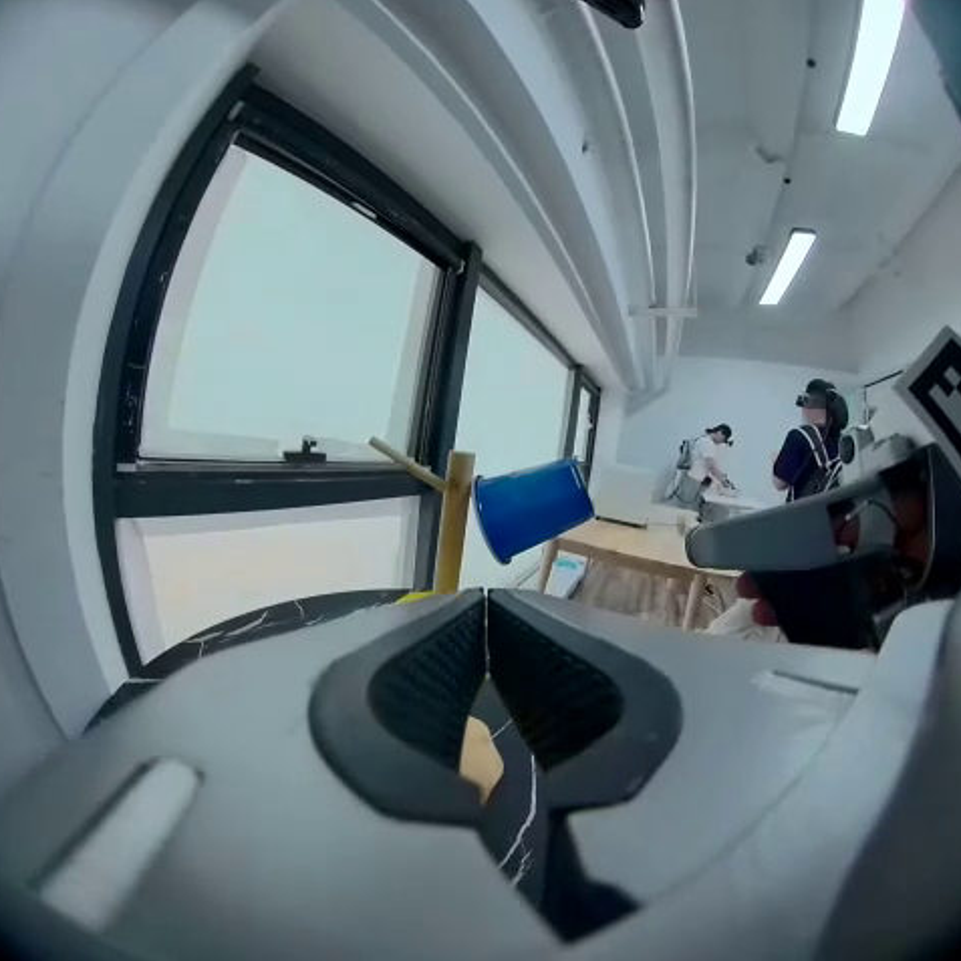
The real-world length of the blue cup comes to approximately 0.075 m.
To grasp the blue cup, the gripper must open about 0.053 m.
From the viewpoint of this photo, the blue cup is 0.203 m away.
